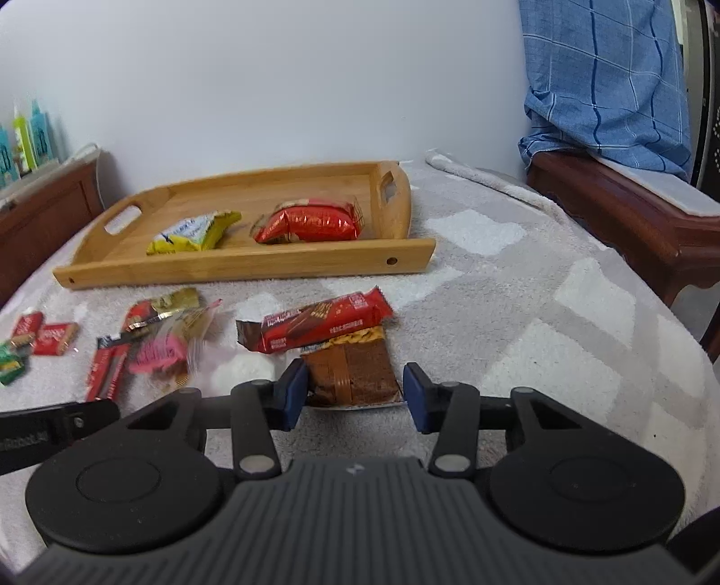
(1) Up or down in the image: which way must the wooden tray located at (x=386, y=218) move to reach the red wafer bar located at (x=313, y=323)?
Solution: down
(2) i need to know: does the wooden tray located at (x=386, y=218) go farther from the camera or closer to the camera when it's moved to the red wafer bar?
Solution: closer
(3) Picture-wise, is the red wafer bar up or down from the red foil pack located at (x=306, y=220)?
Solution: down
